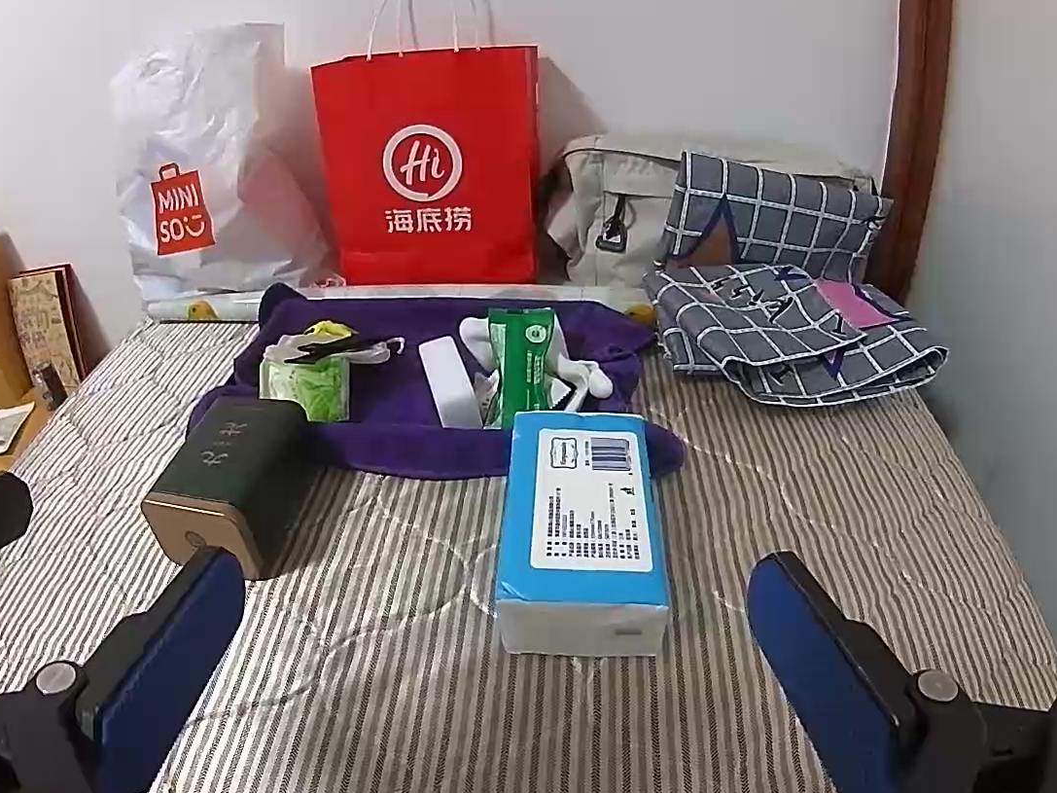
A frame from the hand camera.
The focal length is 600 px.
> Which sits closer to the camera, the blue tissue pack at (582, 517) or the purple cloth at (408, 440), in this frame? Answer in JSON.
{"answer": "blue tissue pack"}
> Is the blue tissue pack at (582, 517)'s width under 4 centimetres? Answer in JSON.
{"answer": false}
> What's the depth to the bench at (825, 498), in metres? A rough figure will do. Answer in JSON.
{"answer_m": 0.41}
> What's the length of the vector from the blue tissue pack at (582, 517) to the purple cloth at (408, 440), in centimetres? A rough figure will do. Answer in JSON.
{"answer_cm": 16}
